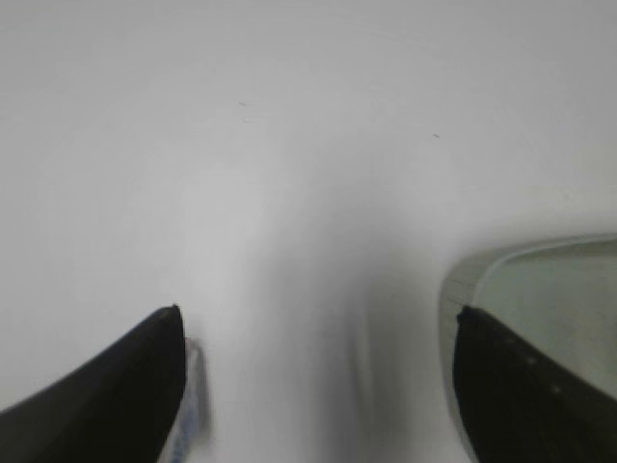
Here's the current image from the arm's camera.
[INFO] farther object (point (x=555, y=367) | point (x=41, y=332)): point (x=41, y=332)
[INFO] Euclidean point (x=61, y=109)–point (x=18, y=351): 170mm
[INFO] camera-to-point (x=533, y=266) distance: 346mm
